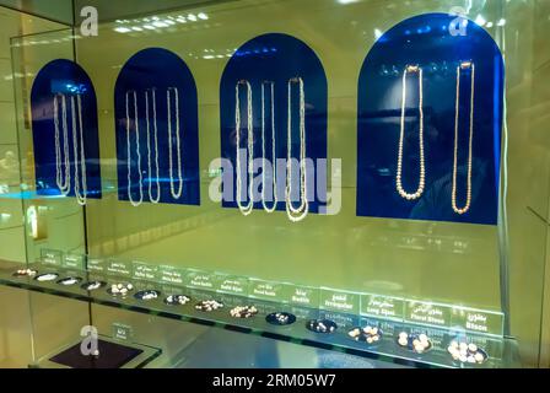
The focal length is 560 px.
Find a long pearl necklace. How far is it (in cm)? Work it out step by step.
Pixel: (470, 139)
Edge pixels: (460, 214), (467, 62)
Size in pixels = √((467 - 460)² + (214 - 62)²) = 152 px
Actual size ≈ 30.6 cm
Distance = focal length × actual size / size in pixels = 560 × 30.6 / 152 = 112.7 cm
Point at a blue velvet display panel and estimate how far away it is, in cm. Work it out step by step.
Pixel: (436, 122)
Edge pixels: (424, 217), (438, 14)
Size in pixels = √((438 - 424)² + (217 - 14)²) = 203 px
Actual size ≈ 42.5 cm
Distance = focal length × actual size / size in pixels = 560 × 42.5 / 203 = 117.2 cm
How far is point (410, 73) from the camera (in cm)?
116.9
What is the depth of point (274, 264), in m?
1.403
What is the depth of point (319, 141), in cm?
127.9
